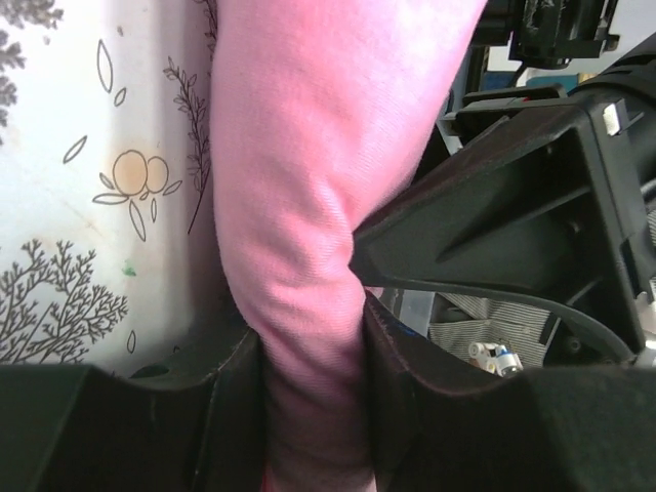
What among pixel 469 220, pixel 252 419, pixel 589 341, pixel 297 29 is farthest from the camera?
pixel 589 341

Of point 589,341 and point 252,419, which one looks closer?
point 252,419

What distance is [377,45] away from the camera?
0.09 metres

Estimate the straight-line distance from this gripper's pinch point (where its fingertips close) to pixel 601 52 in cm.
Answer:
37.7

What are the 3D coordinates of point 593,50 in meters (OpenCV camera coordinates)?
(0.242, -0.176, 0.351)

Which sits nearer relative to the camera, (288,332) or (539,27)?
(288,332)

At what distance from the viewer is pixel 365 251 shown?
0.12 metres

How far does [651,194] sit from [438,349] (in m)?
0.12

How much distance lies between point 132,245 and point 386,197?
0.07 m

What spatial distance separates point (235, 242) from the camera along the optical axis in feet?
0.34

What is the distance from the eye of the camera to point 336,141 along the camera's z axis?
0.305 ft

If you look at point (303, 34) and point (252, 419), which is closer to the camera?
point (303, 34)

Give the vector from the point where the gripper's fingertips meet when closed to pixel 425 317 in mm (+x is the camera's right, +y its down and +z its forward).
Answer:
(204, 111, 620)

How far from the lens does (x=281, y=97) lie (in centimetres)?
8.9

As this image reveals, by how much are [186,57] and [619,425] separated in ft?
0.35

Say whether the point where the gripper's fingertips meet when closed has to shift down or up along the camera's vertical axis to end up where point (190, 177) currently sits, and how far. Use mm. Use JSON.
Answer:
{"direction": "up", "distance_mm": 37}

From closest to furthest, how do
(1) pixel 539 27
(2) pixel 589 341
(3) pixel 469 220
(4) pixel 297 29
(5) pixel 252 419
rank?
(4) pixel 297 29 < (5) pixel 252 419 < (3) pixel 469 220 < (2) pixel 589 341 < (1) pixel 539 27

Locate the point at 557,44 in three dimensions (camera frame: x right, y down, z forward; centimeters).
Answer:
(21.6, -18.7, 36.1)

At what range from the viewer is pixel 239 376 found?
0.09 m

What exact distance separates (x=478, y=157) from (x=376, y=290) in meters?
0.05

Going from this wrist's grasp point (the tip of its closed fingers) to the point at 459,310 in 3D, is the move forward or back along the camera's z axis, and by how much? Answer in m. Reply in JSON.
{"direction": "forward", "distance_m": 0.886}

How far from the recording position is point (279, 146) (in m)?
0.09

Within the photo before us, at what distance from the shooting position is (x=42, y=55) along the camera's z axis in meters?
0.07

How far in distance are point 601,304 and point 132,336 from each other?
0.16m

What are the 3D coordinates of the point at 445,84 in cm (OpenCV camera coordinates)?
(3.2, -4.2, 10.2)

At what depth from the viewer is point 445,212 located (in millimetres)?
122

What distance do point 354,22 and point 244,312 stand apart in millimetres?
74
